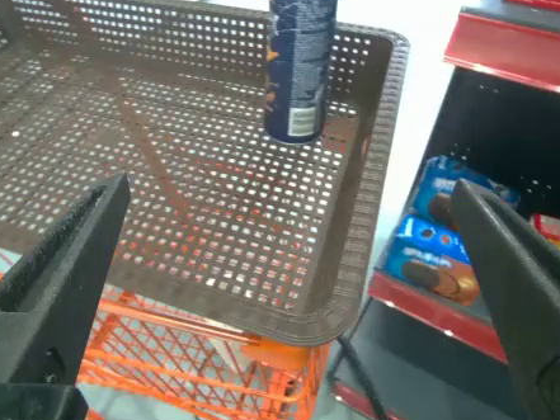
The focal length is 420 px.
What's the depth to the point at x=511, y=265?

about 0.101 meters

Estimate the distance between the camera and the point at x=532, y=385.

about 0.092 meters

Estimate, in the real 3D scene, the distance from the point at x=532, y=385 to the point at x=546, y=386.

about 0.005 meters

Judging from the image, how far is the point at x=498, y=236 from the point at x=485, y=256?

about 0.008 meters

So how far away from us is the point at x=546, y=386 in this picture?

about 0.087 meters

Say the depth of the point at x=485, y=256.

about 0.113 meters

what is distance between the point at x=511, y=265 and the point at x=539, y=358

about 0.022 meters

